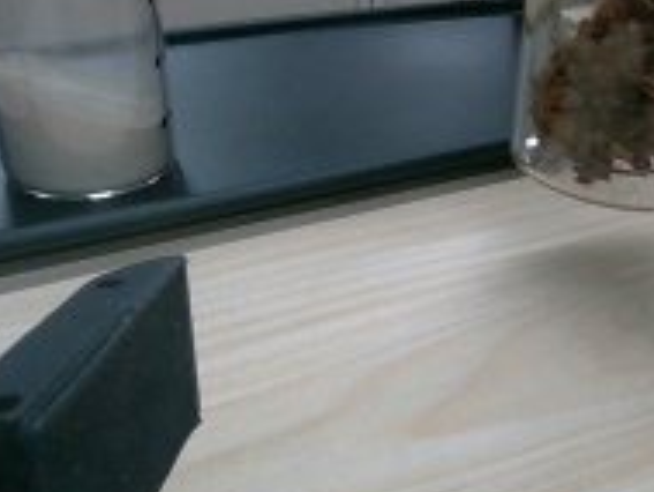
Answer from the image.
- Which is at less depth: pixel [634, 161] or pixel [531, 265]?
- Pixel [634, 161]
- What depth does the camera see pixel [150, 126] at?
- 26.6 cm
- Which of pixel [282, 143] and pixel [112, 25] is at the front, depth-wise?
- Pixel [112, 25]
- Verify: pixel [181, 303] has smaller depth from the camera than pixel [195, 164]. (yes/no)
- Yes
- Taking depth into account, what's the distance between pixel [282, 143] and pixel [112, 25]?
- 8.3 cm
